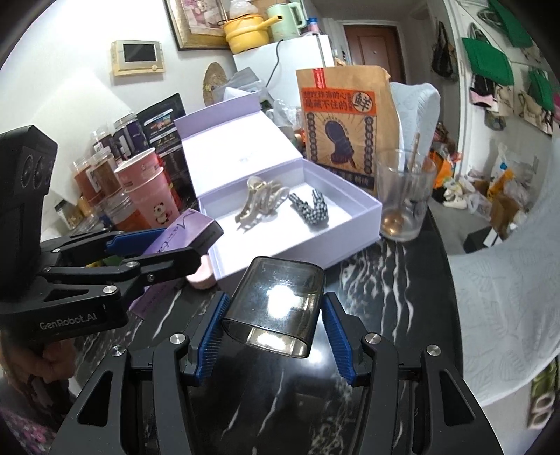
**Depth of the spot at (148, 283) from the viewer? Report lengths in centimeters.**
10.5

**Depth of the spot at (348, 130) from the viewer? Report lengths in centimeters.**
30.2

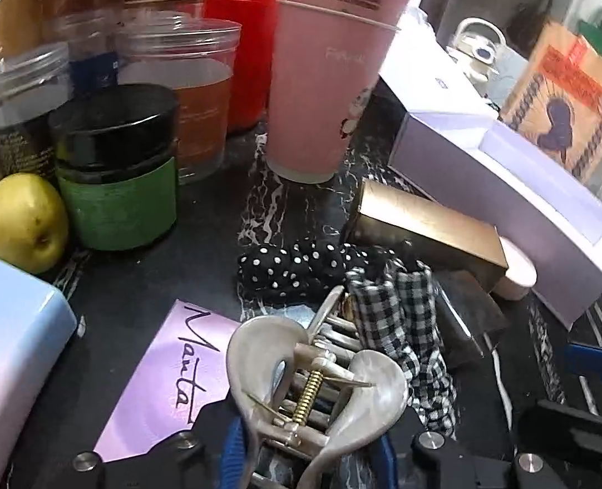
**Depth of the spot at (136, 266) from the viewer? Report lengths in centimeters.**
17.4

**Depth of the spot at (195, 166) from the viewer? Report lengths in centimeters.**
22.9

